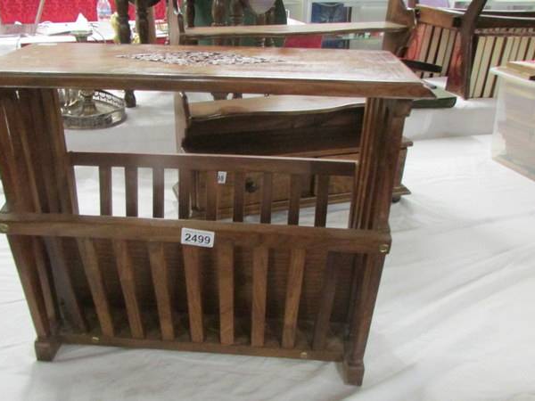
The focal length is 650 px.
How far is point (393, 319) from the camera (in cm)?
82.8
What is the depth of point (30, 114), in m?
0.74
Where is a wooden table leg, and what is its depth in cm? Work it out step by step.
Location: (373, 216)
Edge pixels: (351, 381), (386, 101)
Size in pixels = √((386 − 351)² + (381 − 101)²) = 282 px
True size ≈ 30.6 cm
Depth = focal length × true size / size in pixels = 650 × 30.6 / 282 = 70.5 cm
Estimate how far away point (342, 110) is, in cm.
97.5
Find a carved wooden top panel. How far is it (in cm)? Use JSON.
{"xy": [200, 69], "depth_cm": 63.5}
